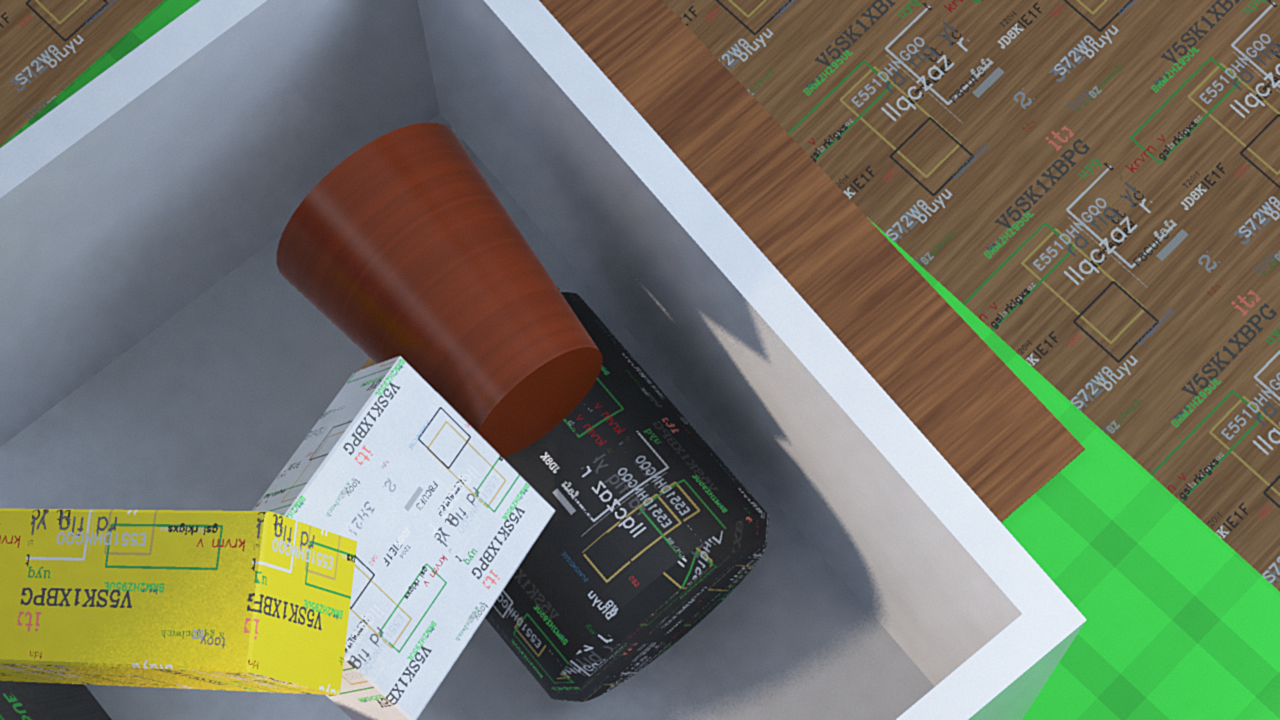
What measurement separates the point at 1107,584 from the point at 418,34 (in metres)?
0.290

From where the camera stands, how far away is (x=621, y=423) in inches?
36.06

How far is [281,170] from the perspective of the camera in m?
0.978

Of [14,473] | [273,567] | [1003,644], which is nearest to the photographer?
[273,567]

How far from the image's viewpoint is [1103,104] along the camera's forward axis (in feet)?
6.407

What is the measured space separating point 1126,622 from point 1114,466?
0.053 metres

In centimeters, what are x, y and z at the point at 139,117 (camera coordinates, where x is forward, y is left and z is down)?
(87.1, 14.6, -7.1)

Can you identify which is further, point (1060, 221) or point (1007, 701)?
point (1060, 221)

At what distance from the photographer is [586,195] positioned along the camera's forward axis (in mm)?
925

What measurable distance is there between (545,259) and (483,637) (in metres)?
0.133

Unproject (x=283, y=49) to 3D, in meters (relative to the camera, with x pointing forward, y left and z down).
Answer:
(0.902, 0.108, -0.094)

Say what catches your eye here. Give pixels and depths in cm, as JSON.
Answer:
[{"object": "box", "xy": [408, 531], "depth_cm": 83.9}]

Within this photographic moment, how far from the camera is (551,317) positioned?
866 millimetres

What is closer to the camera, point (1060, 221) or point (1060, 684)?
point (1060, 684)

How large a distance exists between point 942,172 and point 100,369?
3.326ft

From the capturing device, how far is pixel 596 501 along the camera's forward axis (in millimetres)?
903

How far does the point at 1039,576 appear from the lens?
2.675ft

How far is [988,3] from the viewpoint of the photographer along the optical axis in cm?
197.4
